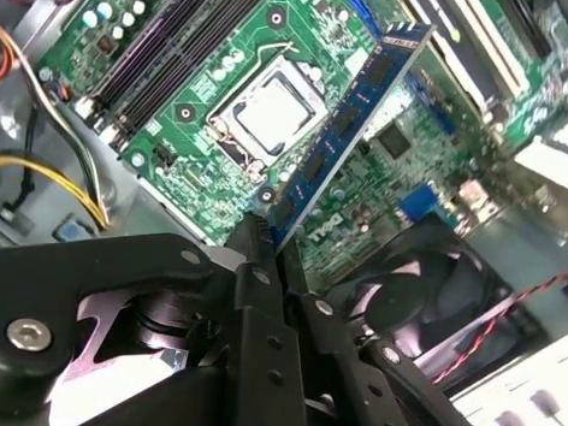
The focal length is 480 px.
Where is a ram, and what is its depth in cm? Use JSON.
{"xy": [349, 119], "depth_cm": 15.0}
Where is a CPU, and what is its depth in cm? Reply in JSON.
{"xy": [267, 113], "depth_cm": 28.8}
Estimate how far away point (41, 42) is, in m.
0.279
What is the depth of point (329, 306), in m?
0.132
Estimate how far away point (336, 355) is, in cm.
10.4
